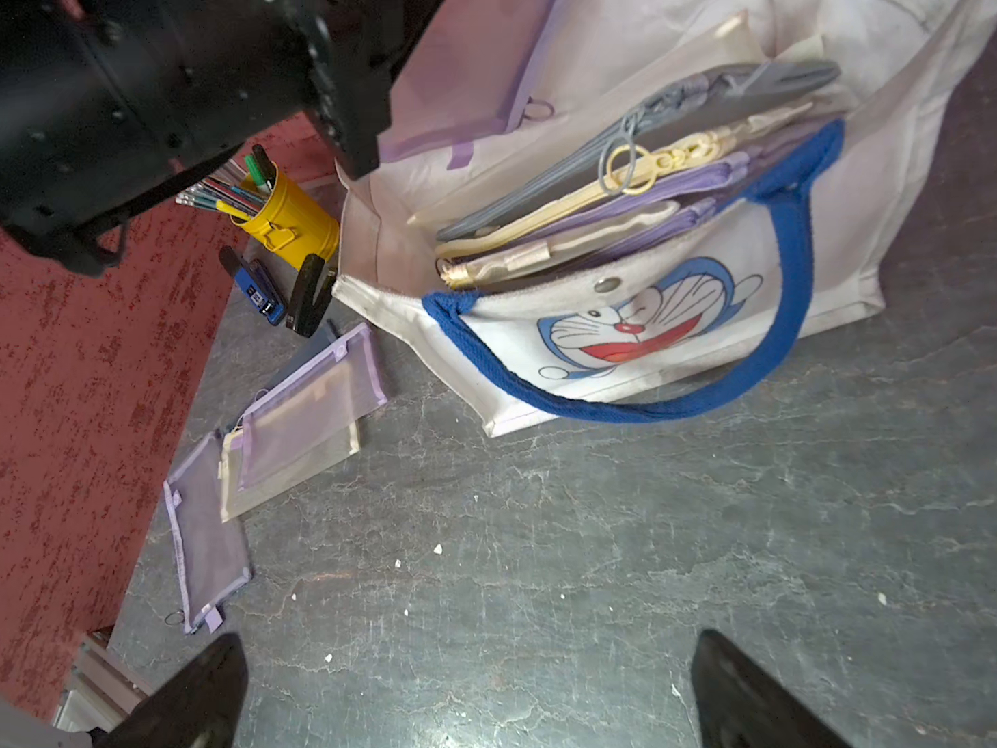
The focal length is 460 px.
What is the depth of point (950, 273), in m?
0.320
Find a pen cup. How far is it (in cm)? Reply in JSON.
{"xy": [293, 226], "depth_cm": 62.0}
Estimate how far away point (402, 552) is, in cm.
46.5
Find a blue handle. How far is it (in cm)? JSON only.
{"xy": [780, 189], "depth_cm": 18.3}
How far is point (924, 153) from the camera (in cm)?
22.8
